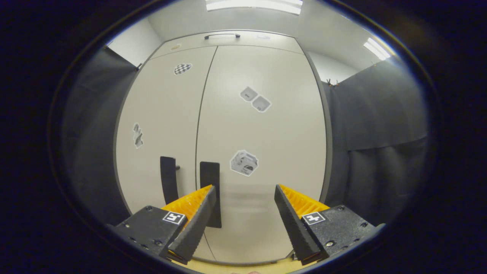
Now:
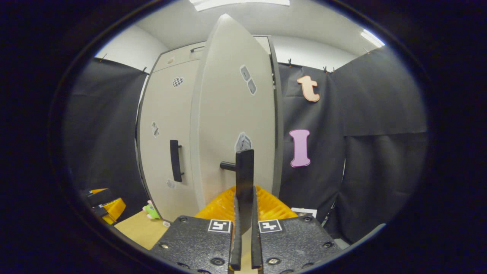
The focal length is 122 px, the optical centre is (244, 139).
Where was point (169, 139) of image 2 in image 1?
[160, 155]
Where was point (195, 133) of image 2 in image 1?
moved
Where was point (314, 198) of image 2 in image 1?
hidden
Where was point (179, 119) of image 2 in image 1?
[178, 122]
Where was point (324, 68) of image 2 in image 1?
[328, 81]
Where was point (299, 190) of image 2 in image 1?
hidden
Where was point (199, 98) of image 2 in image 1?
moved
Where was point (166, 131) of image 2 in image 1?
[155, 141]
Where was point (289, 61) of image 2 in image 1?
hidden
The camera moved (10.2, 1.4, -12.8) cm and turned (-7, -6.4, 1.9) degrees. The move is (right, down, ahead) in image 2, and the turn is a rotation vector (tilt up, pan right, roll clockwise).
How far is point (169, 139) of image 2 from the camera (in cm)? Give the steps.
Match in image 1: (160, 155)
Lens distortion: too large to triangulate
Depth by eye ~ 34.3 cm
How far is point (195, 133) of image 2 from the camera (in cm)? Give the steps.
Match in image 1: it moved, so can't triangulate
Depth by eye ~ 11.5 cm
